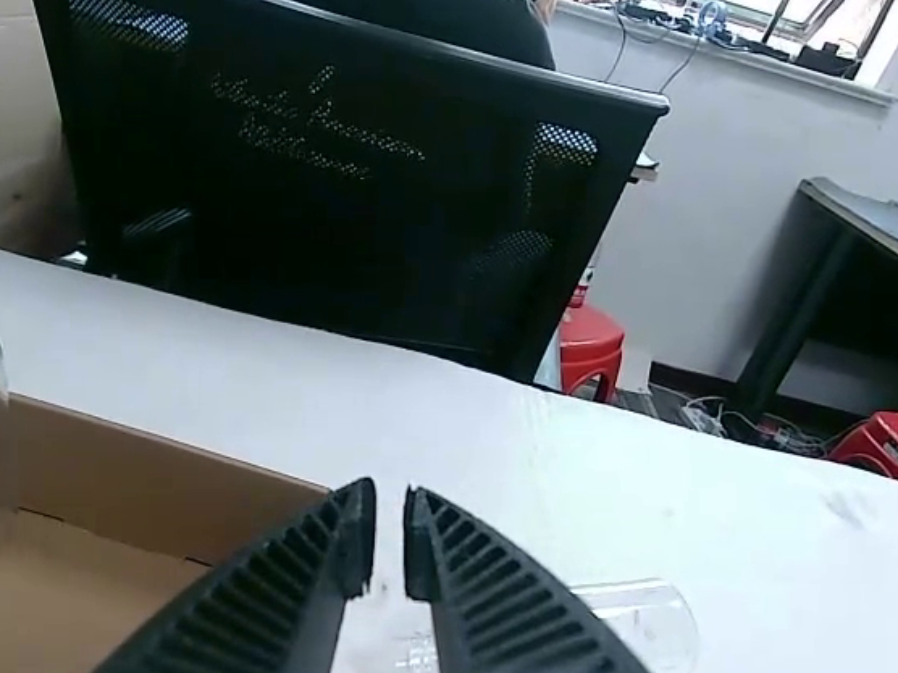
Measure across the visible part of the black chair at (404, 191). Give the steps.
True size ≈ 42.1 cm
Opposite edges: (61, 103), (596, 240)
Size in pixels = √((596 - 61)² + (240 - 103)²) = 552 px
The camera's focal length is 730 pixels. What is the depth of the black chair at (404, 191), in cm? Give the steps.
Distance from the camera = focal length · true size / size in pixels = 730 · 42.1 / 552 = 55.7 cm
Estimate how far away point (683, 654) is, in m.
0.296
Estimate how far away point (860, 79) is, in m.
1.583
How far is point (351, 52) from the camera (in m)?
0.500
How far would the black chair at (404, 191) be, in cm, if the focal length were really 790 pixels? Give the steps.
Distance from the camera = focal length · true size / size in pixels = 790 · 42.1 / 552 = 60.3 cm
